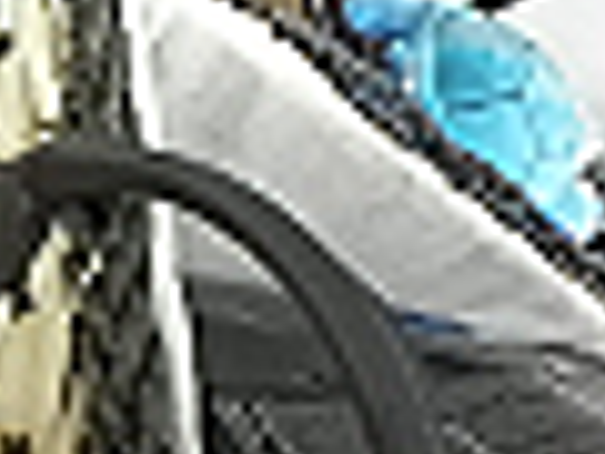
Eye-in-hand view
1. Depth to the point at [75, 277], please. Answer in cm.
approx. 15.5 centimetres
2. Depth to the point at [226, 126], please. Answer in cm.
approx. 24.5 centimetres
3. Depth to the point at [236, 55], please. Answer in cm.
approx. 23.1 centimetres
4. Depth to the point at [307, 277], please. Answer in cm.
approx. 12.5 centimetres
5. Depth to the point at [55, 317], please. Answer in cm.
approx. 15.3 centimetres
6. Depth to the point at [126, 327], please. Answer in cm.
approx. 15.1 centimetres
